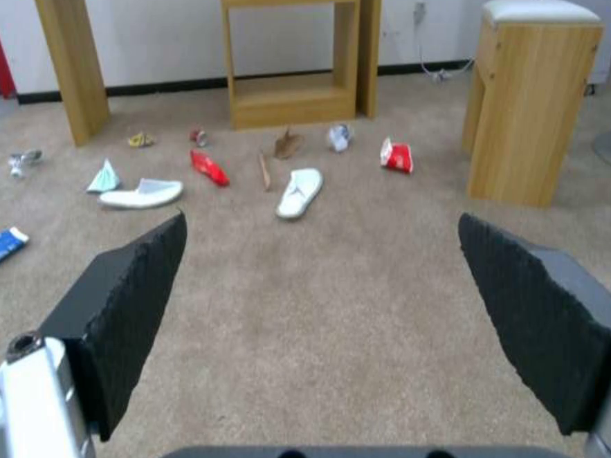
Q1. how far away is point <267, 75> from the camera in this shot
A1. Point <267, 75> sits about 206.7 cm away.

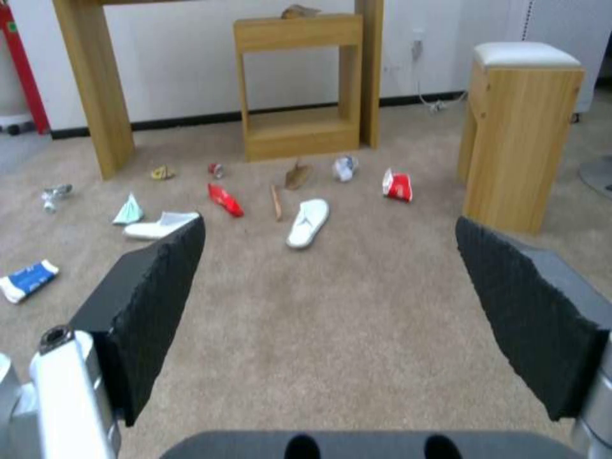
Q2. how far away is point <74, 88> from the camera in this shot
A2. Point <74, 88> sits about 185.5 cm away.

